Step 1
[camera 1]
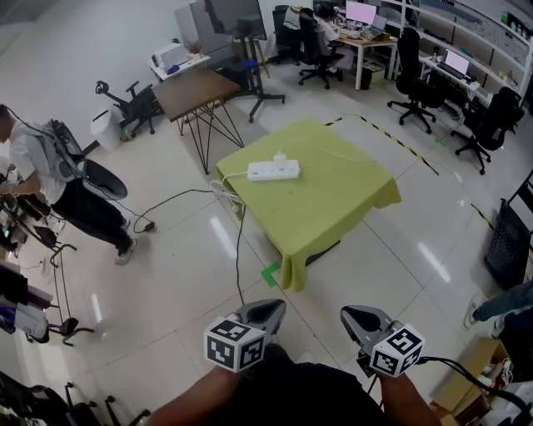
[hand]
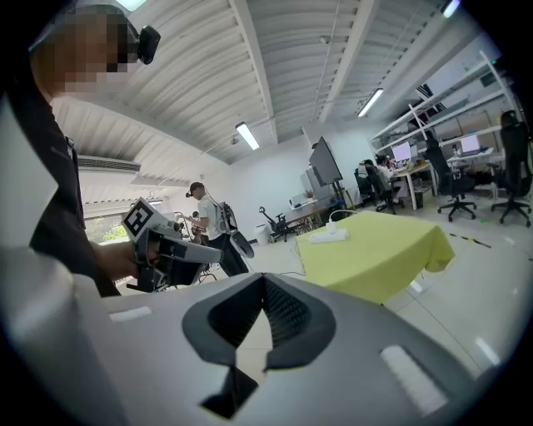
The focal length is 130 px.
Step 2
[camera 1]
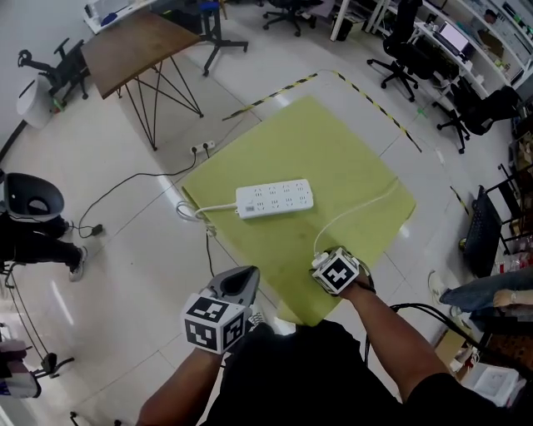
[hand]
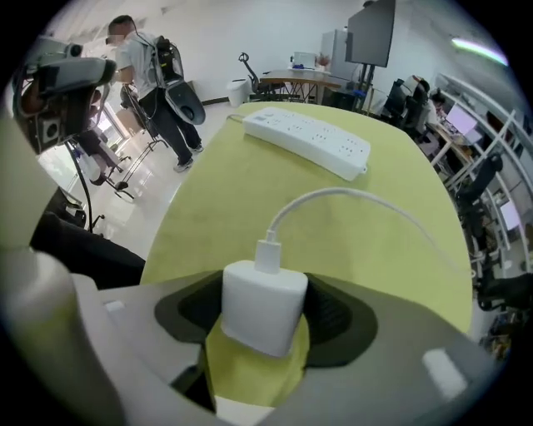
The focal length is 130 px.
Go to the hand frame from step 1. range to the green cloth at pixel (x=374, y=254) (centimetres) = 36
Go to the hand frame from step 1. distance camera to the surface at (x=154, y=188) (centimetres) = 318
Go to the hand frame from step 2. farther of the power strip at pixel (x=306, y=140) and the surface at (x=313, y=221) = power strip at pixel (x=306, y=140)
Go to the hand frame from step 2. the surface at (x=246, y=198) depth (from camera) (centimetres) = 15
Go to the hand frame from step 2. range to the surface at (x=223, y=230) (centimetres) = 13
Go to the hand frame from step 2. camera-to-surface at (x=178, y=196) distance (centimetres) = 16
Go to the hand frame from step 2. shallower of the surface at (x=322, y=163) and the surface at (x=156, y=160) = surface at (x=322, y=163)
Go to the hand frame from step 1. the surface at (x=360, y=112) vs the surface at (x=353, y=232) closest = surface at (x=353, y=232)
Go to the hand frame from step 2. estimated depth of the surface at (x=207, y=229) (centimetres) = 13
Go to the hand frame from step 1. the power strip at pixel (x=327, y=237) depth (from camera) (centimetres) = 63
